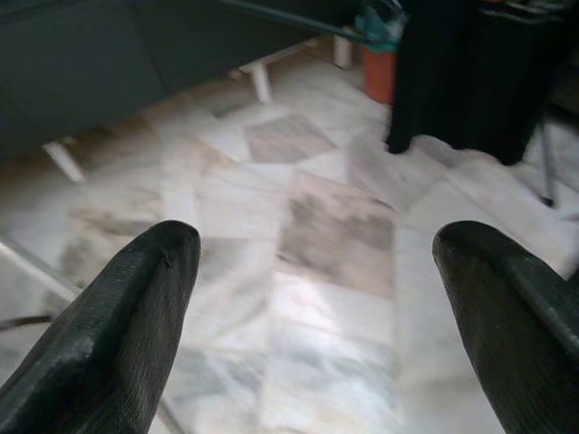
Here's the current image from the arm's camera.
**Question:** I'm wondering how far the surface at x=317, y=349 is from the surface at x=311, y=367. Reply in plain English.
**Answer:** My estimate is 4.0 cm.

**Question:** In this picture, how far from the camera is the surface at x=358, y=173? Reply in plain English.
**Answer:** Roughly 111.0 cm.

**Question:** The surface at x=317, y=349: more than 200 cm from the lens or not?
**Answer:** no

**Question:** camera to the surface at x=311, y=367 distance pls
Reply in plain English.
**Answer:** Roughly 78.8 cm.

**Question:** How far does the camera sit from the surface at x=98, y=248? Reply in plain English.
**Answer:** Roughly 102.0 cm.

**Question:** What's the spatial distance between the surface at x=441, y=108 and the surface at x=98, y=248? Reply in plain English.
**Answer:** They're about 97.2 cm apart.

